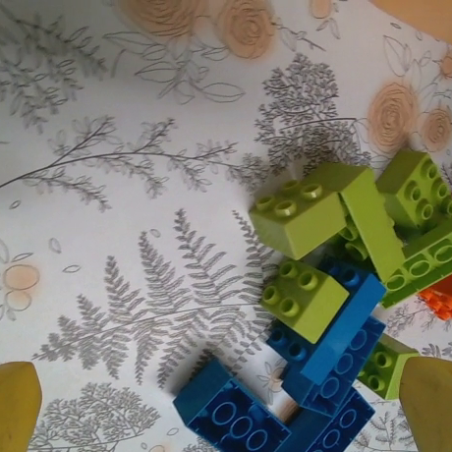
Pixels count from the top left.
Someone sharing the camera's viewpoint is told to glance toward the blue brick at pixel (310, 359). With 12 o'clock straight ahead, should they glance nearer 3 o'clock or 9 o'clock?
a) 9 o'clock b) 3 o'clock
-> b) 3 o'clock
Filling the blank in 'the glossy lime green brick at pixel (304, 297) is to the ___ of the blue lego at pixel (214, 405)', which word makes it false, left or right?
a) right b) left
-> b) left
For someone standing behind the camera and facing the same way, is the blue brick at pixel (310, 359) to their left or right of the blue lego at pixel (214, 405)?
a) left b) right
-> b) right
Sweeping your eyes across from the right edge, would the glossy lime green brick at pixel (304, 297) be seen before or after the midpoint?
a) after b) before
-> b) before
